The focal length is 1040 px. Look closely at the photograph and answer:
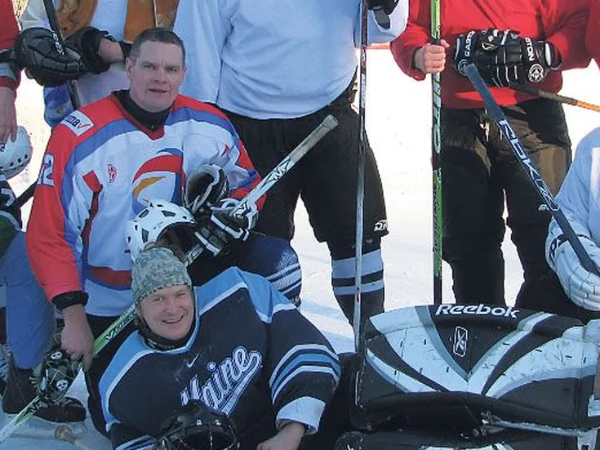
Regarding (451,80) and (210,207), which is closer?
(210,207)

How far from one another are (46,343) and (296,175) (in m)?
0.87

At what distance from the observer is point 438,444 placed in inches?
81.5

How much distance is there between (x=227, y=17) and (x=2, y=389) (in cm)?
123

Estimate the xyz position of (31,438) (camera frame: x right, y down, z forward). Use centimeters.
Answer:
(-69, 55, 270)

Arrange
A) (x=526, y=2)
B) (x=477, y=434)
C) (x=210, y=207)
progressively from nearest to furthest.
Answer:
(x=477, y=434)
(x=210, y=207)
(x=526, y=2)

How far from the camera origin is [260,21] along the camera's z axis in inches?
117

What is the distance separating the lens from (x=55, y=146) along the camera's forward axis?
2.61 meters

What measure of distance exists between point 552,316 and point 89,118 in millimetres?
1247

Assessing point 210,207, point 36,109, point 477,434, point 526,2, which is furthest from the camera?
point 36,109

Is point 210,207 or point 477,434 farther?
point 210,207

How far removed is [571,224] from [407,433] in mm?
751

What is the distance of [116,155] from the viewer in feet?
8.59

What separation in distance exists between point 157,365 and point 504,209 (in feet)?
4.54

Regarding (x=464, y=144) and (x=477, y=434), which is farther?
(x=464, y=144)

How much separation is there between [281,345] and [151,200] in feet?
1.70

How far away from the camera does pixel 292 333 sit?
2.31 meters

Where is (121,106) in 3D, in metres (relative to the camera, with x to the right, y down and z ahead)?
(-0.46, -0.30, 2.66)

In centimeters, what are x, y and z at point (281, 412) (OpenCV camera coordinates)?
(-4, 39, 219)

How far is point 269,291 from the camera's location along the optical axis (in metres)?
2.42

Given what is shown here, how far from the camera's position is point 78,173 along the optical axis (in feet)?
8.53

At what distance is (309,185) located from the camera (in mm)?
3127

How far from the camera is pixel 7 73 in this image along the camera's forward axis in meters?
3.19
